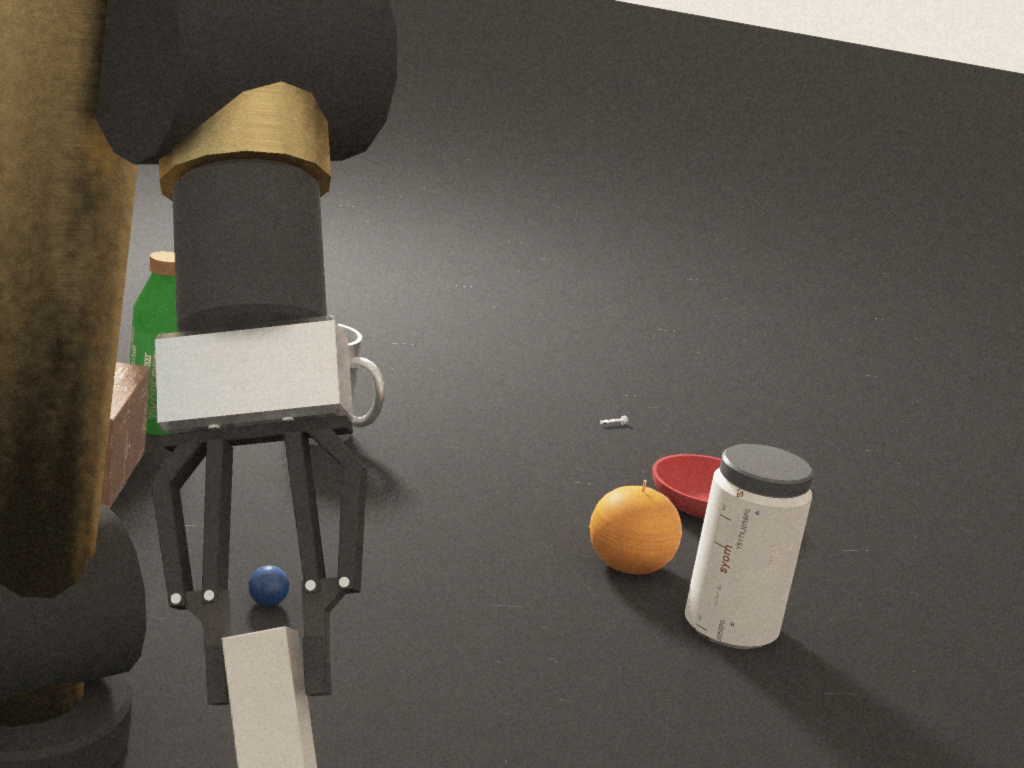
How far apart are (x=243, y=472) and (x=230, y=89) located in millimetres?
699

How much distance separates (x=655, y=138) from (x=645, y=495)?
198.6cm

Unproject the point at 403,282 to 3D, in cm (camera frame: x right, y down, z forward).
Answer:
(-14.0, -13.1, 194.3)

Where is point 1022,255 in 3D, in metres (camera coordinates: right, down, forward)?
(0.886, -0.223, 2.618)

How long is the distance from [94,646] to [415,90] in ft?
8.148

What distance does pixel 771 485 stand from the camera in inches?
44.34

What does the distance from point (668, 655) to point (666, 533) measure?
0.395 ft

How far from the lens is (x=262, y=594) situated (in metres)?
1.117

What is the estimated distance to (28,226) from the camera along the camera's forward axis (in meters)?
0.761

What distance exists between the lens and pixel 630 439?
61.15 inches

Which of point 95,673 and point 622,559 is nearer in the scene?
point 95,673

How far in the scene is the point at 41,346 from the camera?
2.592ft

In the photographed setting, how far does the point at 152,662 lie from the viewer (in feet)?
3.412

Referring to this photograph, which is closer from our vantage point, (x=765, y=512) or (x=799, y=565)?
(x=765, y=512)

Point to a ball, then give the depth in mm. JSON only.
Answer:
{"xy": [268, 586], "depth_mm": 1116}

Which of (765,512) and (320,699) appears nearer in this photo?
(320,699)

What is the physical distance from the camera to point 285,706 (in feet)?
2.131

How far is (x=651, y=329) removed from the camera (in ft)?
6.271
